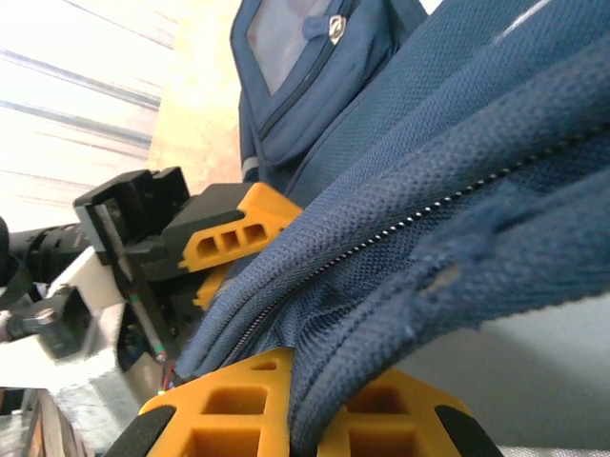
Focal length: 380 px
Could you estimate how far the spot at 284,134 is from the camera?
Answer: 230 mm, roughly.
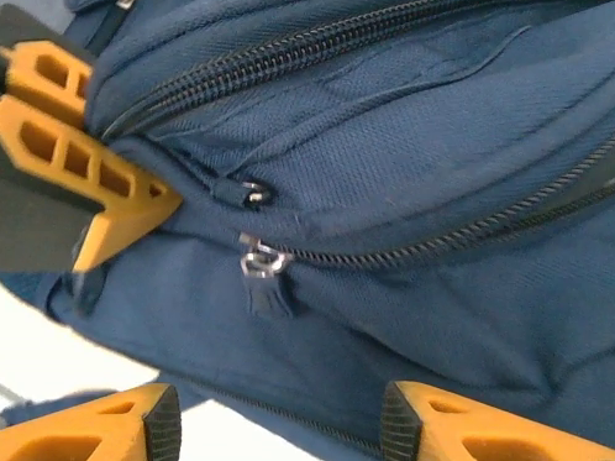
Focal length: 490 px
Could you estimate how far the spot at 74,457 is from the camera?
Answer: 71 mm, roughly.
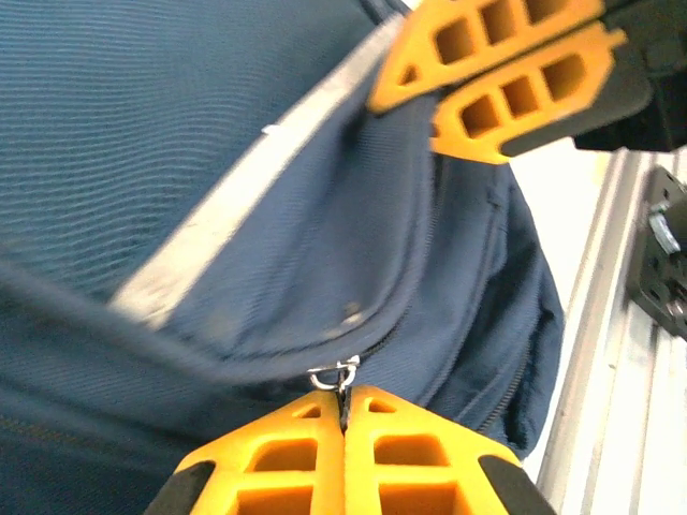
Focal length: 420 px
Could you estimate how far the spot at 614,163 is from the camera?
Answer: 402 mm, roughly.
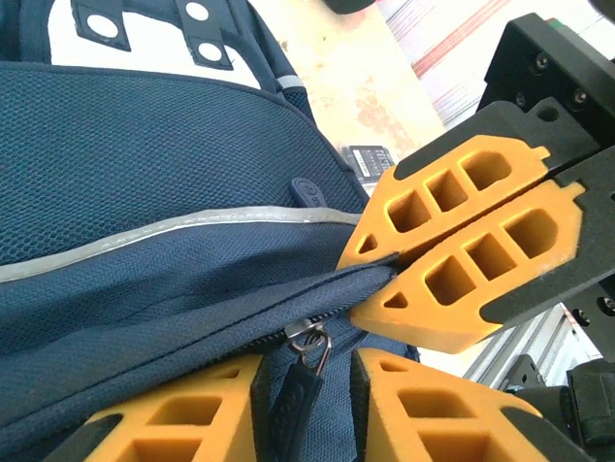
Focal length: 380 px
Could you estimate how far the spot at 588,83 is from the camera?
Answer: 101 mm, roughly.
